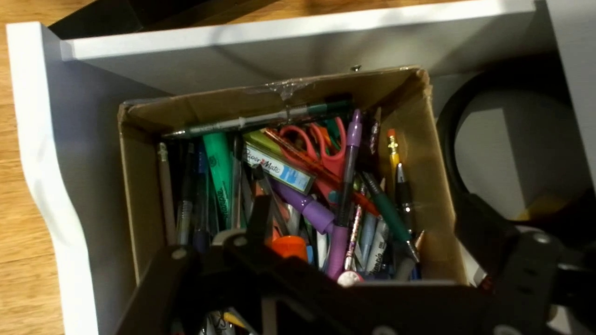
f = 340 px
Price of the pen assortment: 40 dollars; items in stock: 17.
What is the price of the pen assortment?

40 dollars

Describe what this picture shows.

A dark gripper is held over an open drawer containing a cardboard box full of pens, pencils and red-handled scissors.

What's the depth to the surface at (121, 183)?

I'd estimate 22.8 centimetres.

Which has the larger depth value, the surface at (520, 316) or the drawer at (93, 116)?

Farther: the drawer at (93, 116)

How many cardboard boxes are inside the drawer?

There is one cardboard box in the drawer.

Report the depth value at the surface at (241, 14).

Approximately 43.3 centimetres.

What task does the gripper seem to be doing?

Reaching into a box of pens

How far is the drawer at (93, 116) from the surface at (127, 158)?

Straight line: 3.6 centimetres.

